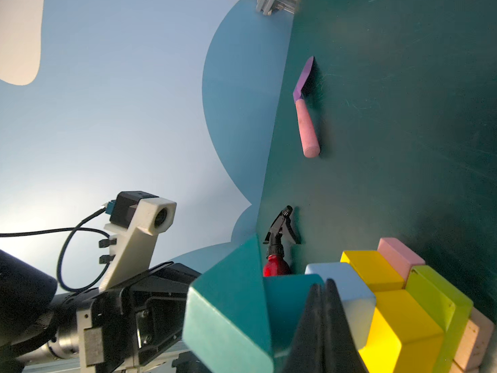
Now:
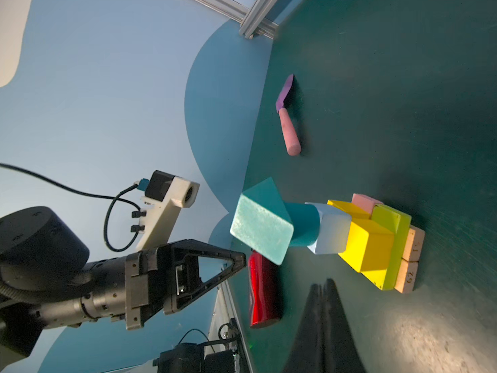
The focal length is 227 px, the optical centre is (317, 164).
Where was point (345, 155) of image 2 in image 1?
[372, 169]
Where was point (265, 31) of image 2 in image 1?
[285, 5]
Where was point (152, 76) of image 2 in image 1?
[168, 65]
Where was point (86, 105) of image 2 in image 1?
[107, 99]
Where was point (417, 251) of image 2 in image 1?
[480, 354]
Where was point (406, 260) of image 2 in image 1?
[460, 367]
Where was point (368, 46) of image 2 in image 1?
[408, 17]
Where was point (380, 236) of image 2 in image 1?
[421, 343]
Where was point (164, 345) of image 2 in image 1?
hidden
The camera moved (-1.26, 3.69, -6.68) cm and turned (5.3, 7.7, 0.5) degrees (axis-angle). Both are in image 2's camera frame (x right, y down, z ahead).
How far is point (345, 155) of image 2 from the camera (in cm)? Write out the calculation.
Match in image 1: (372, 169)
Lens distortion: small
With the camera's turn undone = (372, 169) rotated by (-5.3, -7.7, -0.5) degrees = (341, 189)
Disparity in y = 189 − 155 = 34 px
Pixels from centre = 189 − 164 = 25 px
Depth = (focal length × move down − pixels from centre × move ahead) ÷ disparity = (227 × 3.69 − 25 × (-6.68)) ÷ 34 = (837.63 − (-167)) ÷ 34 = 1004.63 ÷ 34 = 29.5 cm
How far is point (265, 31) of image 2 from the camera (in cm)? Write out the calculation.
Match in image 1: (285, 5)
Lens distortion: small, but non-square pixels can throw off triangulation
Depth ≈ 68.7 cm
